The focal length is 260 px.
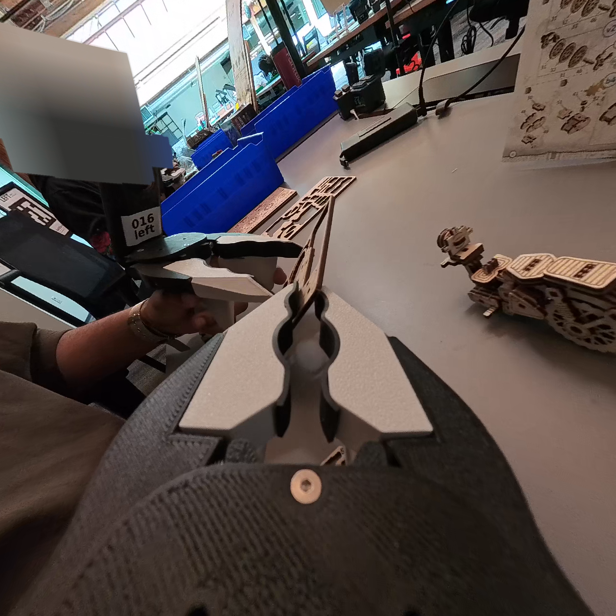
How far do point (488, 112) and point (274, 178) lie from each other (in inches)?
15.55

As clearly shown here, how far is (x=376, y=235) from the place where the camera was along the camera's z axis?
0.294 m

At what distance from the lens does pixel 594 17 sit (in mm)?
172

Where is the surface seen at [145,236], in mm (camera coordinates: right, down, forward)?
(-159, -70, 253)

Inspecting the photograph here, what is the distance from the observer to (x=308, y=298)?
4.97 inches

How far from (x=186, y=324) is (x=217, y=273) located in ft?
0.359

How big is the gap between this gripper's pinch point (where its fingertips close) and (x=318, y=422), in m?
0.104

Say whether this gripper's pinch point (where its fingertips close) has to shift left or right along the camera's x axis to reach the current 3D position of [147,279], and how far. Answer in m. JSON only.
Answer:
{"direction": "left", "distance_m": 0.125}

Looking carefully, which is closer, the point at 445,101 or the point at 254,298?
the point at 254,298

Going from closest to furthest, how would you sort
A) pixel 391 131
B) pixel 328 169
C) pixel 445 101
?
pixel 445 101
pixel 391 131
pixel 328 169

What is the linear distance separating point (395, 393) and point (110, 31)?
7028mm

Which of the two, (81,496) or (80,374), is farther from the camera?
(80,374)

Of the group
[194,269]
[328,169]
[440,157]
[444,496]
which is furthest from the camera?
[328,169]

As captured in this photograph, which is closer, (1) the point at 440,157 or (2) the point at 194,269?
(2) the point at 194,269

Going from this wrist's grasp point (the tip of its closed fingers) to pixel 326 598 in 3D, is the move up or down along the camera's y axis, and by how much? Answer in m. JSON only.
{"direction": "down", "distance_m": 0.057}

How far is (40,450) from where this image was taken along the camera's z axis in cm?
22.5

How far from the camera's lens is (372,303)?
23.3 cm

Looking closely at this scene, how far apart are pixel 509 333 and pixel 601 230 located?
96 millimetres

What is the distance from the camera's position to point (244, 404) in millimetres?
70

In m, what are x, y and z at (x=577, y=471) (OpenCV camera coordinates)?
(0.117, 0.071, 0.112)

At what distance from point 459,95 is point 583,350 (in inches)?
18.31

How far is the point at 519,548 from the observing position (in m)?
0.045

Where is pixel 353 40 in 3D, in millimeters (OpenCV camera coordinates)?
(361, -2123, 2054)

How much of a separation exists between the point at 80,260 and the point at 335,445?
1.528 m

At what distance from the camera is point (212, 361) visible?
83 mm

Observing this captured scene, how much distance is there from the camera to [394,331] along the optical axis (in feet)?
0.665

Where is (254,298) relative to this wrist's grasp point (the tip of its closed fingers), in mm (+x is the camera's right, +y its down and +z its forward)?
(-38, 7, 31)
